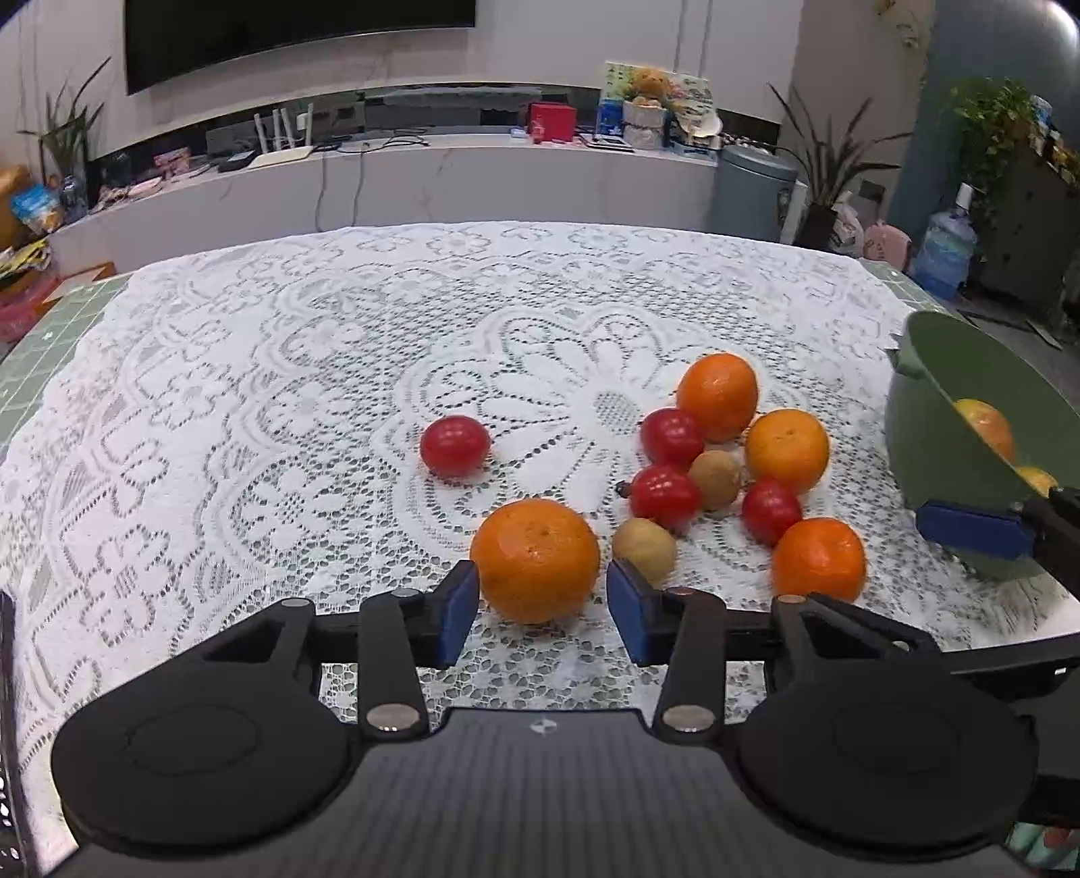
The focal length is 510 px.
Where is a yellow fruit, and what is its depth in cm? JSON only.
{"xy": [639, 541], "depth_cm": 19.0}
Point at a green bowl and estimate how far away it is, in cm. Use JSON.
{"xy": [939, 458], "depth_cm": 19.3}
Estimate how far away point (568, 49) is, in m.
1.27
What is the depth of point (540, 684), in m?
0.17
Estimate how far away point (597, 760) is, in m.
0.05
